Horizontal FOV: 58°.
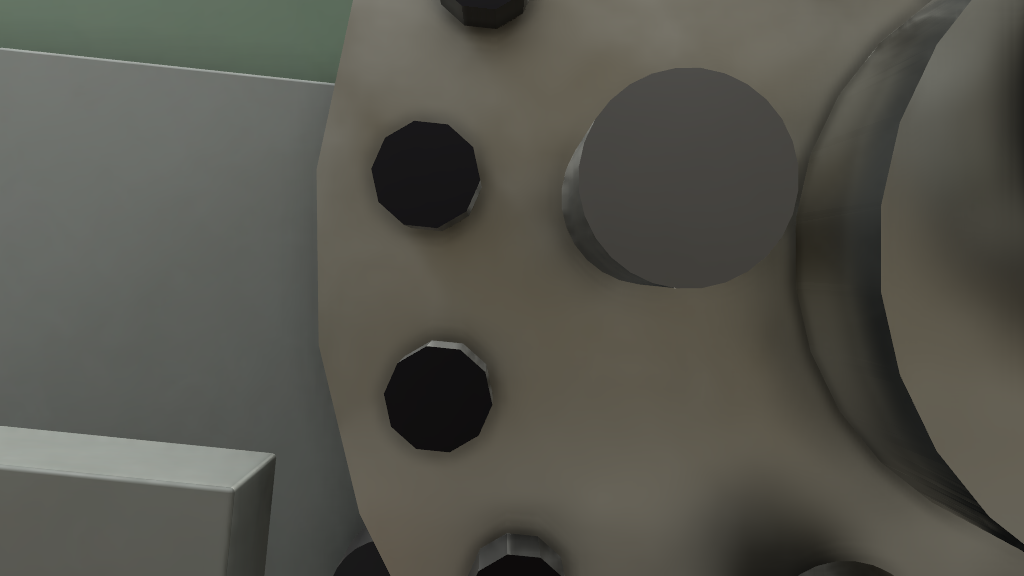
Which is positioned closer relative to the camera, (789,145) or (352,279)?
(789,145)

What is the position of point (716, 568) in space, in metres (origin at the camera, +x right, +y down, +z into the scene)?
(0.090, 0.123, 0.405)

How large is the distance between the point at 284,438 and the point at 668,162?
369 mm

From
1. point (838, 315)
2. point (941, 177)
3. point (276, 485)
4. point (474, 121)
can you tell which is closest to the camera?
point (941, 177)

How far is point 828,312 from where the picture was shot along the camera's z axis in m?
0.37

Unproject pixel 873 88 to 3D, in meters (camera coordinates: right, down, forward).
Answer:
(0.140, -0.078, 0.357)

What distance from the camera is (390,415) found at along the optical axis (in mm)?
371

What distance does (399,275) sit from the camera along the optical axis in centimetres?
40.0

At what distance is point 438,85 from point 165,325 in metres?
0.28

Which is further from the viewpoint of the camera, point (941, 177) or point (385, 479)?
point (385, 479)

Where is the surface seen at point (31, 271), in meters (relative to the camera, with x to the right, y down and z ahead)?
(-0.299, -0.010, 0.572)

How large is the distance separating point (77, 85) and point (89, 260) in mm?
109

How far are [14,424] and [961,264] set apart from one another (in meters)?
0.54

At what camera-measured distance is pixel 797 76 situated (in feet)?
1.31

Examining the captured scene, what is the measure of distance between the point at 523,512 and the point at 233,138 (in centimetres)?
31.1

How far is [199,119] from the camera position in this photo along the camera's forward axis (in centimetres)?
57.1

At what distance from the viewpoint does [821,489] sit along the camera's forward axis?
0.41 m

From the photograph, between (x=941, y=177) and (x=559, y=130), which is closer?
(x=941, y=177)

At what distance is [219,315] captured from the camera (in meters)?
0.57

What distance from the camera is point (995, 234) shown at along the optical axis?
313mm

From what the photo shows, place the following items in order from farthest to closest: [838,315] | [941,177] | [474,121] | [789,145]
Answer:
[474,121]
[838,315]
[941,177]
[789,145]

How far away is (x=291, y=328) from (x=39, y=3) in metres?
0.30

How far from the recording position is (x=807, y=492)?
1.327 feet
